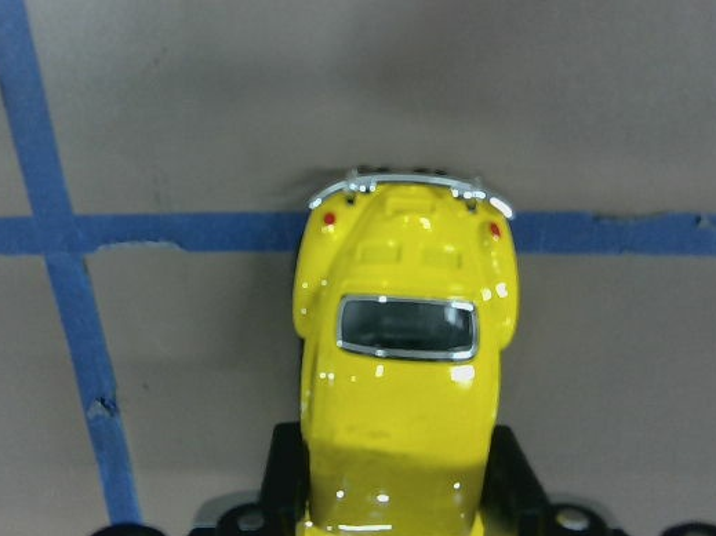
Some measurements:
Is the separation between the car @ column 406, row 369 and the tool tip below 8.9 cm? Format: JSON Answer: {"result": true}
